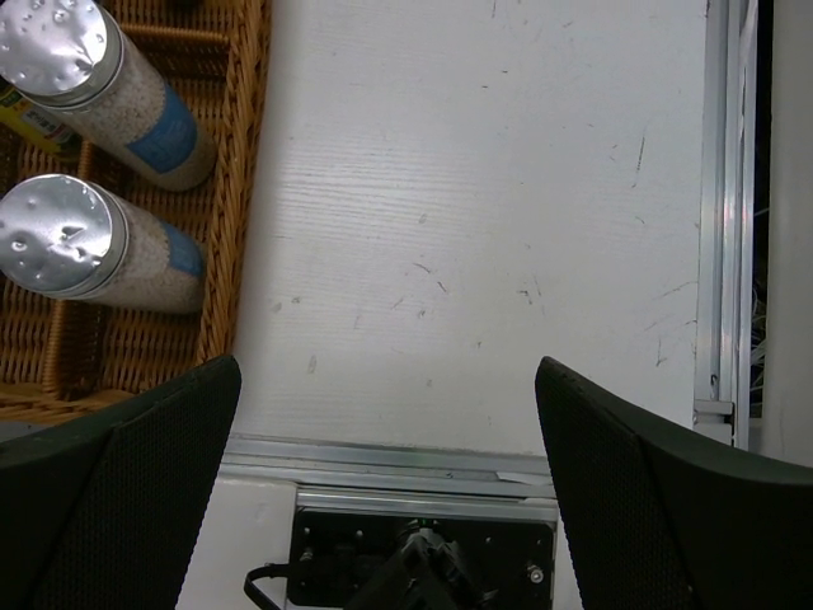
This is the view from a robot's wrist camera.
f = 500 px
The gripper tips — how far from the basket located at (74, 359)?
29 cm.
